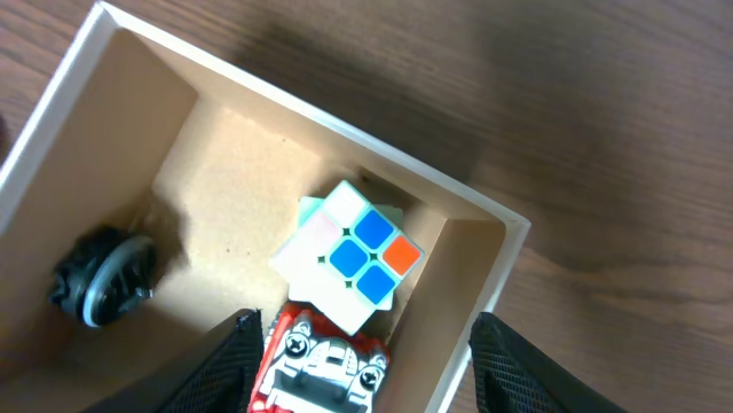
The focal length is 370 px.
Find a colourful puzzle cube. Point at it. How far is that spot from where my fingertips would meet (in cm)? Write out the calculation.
Where the fingertips would meet: at (362, 341), depth ≈ 9.5 cm
Colourful puzzle cube: at (347, 257), depth ≈ 18.4 cm
Forward = object depth - fingertip depth = 18.4 - 9.5 = 8.9 cm
Right of the fingertips ≈ -0.7 cm
Down from the fingertips ≈ -0.9 cm
Distance = √(forward² + right² + down²) = √(8.9² + (-0.7)² + (-0.9)²) = 9.0 cm
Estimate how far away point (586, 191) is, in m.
0.253
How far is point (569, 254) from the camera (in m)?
0.251
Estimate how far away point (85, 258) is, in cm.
19.0
